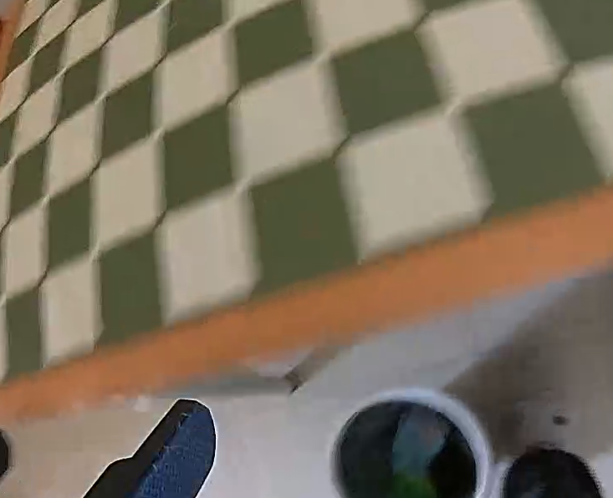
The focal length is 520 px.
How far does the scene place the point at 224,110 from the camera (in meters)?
0.38

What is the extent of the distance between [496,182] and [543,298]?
0.73 metres

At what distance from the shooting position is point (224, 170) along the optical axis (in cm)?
36.0

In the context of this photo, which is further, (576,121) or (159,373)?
(159,373)

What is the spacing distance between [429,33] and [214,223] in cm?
19.5

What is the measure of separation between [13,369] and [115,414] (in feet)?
3.12

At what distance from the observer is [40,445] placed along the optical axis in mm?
1386

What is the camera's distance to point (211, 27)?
1.353 feet

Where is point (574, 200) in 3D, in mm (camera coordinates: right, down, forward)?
(147, -28, 255)

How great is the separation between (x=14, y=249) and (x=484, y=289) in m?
0.44

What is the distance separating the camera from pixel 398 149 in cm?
30.8

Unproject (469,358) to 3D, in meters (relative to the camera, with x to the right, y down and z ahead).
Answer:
(0.310, 0.213, 0.941)

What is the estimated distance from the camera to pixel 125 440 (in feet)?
4.08

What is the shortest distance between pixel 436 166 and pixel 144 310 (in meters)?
0.23

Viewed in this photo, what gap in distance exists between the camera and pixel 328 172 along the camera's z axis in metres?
0.32

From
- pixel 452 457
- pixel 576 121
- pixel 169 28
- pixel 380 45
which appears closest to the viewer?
pixel 576 121

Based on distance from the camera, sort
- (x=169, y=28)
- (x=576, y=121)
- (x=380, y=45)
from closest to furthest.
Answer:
(x=576, y=121) → (x=380, y=45) → (x=169, y=28)

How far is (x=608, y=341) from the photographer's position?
834 millimetres

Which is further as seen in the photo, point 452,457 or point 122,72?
point 452,457

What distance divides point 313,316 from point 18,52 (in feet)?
1.89

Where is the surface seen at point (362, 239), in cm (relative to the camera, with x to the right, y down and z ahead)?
(3.3, -0.6, 30.3)

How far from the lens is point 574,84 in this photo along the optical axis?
271 mm
